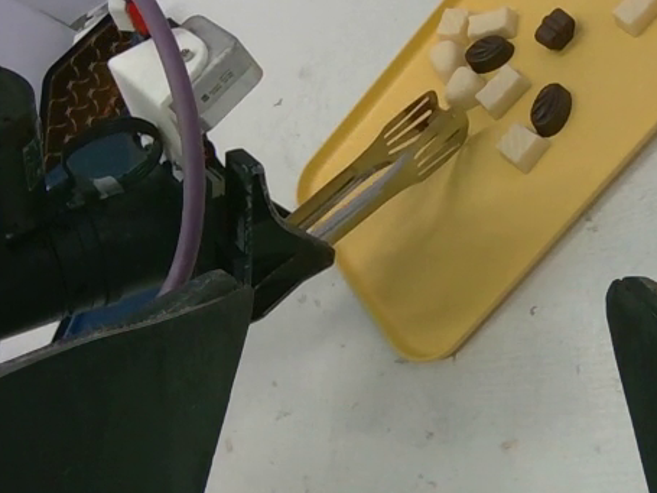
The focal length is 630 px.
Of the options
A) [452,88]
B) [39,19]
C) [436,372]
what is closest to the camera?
[436,372]

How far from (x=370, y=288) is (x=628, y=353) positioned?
343 millimetres

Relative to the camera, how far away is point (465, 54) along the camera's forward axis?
1.503 feet

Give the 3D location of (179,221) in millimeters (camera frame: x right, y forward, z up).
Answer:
(-69, 316, 12)

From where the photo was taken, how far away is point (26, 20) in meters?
0.99

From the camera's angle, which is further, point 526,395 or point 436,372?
point 436,372

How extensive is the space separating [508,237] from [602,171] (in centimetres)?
7.4

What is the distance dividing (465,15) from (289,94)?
0.20 meters

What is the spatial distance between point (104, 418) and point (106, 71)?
30.17 inches

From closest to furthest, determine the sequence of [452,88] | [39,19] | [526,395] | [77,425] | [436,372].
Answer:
[77,425]
[526,395]
[436,372]
[452,88]
[39,19]

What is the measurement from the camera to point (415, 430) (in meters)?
0.41

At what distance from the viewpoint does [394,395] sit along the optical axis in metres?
0.43

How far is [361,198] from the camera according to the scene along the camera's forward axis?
0.42 m

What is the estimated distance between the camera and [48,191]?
0.29m

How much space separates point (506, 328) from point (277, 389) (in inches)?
7.84

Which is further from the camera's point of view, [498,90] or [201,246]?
[498,90]

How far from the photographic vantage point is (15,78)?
256 mm

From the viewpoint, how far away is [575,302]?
14.21 inches

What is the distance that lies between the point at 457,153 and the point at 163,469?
37.2 cm

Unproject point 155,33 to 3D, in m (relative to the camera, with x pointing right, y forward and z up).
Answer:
(-0.067, 0.256, 0.084)

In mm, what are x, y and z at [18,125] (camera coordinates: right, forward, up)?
(-109, 242, 44)

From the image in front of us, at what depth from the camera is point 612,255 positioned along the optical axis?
353mm
